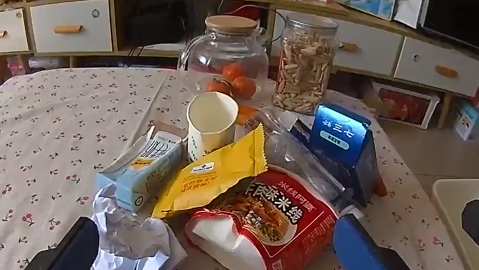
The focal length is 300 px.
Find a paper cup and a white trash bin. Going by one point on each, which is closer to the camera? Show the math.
Paper cup: pixel (213, 112), depth ≈ 31.5 cm
White trash bin: pixel (452, 194), depth ≈ 43.1 cm
Compare the depths: 31.5 < 43.1
Closer to the camera: paper cup
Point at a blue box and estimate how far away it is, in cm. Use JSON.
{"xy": [341, 140], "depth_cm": 24.4}
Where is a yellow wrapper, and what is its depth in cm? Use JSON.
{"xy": [213, 175], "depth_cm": 26.1}
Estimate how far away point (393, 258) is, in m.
0.075
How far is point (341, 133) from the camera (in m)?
0.244
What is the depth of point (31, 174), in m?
0.319
